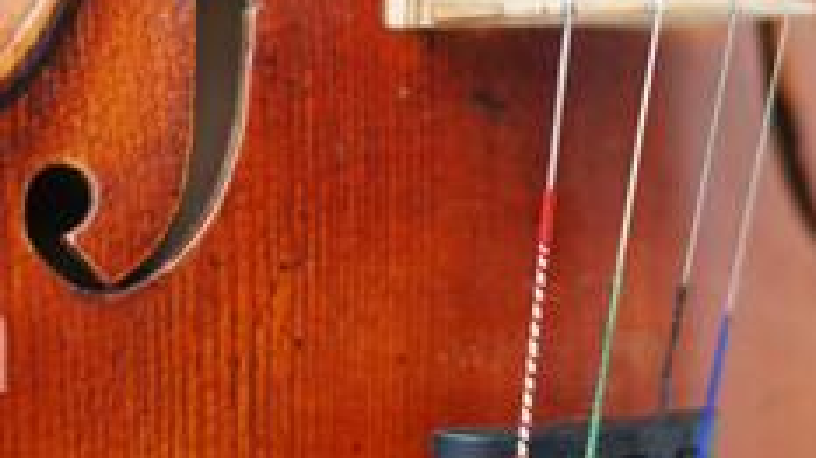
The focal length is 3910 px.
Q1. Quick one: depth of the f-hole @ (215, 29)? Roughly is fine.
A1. Approx. 15 inches

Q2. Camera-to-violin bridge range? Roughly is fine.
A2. Approx. 15 inches

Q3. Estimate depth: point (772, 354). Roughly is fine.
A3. Approx. 16 inches

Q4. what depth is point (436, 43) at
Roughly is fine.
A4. Approx. 15 inches

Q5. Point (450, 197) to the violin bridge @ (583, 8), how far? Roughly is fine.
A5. Approx. 1 inch

